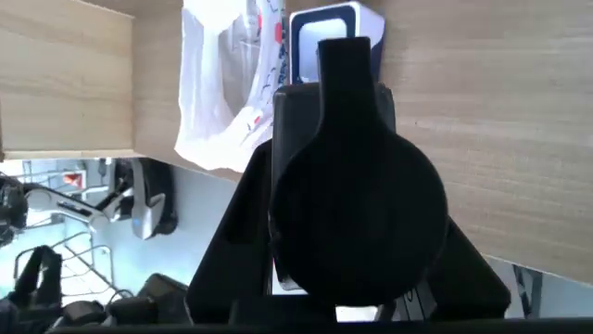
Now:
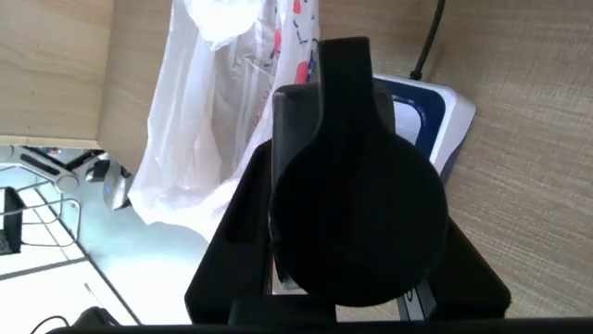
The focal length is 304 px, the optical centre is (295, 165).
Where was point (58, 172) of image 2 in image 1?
[91, 213]
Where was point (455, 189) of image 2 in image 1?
[387, 76]
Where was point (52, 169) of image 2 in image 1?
[85, 211]
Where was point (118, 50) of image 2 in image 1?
[140, 72]
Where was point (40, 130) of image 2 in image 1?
[90, 145]
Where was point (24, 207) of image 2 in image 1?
[62, 259]
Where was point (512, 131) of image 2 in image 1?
[410, 29]
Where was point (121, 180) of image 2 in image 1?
[147, 211]
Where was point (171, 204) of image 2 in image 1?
[208, 142]
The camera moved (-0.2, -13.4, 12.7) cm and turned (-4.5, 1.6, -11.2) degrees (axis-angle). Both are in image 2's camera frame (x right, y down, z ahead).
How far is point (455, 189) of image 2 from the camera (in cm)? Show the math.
Same point in image 1: (387, 76)
Lens distortion: small
With the camera's turn undone = (387, 76) rotated by (4.5, -1.6, 11.2) degrees = (398, 70)
Disparity in y = 70 − 189 = -119 px
Pixels from centre = 70 − 165 = -95 px
Depth = (focal length × move down − pixels from centre × move ahead) ÷ disparity = (304 × (-13.4) − (-95) × 12.7) ÷ (-119) = (-4073.6 − (-1206.5)) ÷ (-119) = -2867.1 ÷ (-119) = 24.1 cm
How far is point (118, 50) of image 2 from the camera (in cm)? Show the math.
Same point in image 1: (140, 72)
Lens distortion: small
With the camera's turn undone = (140, 72) rotated by (4.5, -1.6, 11.2) degrees = (149, 13)
Disparity in y = 13 − 50 = -37 px
Pixels from centre = 13 − 165 = -152 px
Depth = (focal length × move down − pixels from centre × move ahead) ÷ disparity = (304 × (-13.4) − (-152) × 12.7) ÷ (-37) = (-4073.6 − (-1930.4)) ÷ (-37) = -2143.2 ÷ (-37) = 57.9 cm
